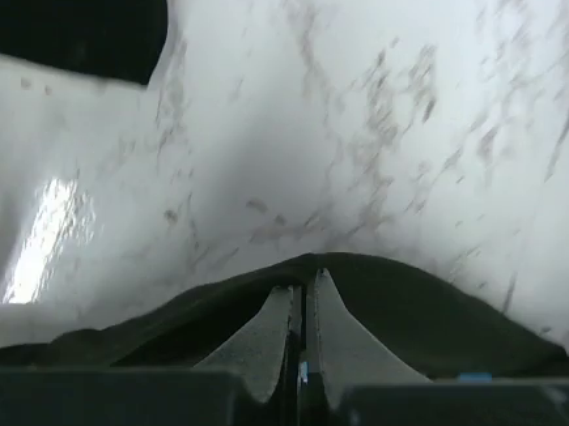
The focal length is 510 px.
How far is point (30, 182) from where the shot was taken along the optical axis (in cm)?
34.0

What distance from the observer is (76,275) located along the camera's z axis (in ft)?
1.149

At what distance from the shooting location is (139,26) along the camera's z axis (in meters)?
0.295

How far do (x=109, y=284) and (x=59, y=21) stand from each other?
17.0 centimetres

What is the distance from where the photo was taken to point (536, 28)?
43.9 cm

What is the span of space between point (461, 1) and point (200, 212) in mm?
275

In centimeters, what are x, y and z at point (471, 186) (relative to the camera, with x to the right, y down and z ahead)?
(15.9, -2.3, 42.9)

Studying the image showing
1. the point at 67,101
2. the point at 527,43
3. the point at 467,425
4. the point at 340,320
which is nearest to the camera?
the point at 467,425

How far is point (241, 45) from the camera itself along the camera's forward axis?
0.372 m

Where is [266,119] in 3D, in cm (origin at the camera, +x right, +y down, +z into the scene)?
(-1.3, -6.9, 37.9)

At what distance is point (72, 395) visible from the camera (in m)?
0.034

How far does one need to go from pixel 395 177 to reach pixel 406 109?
5.5cm

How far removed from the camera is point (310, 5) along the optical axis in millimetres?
384

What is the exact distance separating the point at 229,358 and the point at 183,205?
289 mm

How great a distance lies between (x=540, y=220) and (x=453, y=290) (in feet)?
0.390

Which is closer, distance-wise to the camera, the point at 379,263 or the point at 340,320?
the point at 340,320

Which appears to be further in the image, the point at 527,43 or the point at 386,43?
the point at 527,43

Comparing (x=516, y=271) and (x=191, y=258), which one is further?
(x=516, y=271)

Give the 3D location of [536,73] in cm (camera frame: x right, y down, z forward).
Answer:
(22.4, -12.4, 44.1)

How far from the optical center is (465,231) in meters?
0.429

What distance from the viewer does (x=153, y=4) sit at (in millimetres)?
300

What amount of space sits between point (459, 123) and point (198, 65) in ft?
0.713

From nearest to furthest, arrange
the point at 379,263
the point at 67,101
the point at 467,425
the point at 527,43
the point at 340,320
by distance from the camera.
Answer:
1. the point at 467,425
2. the point at 340,320
3. the point at 67,101
4. the point at 379,263
5. the point at 527,43
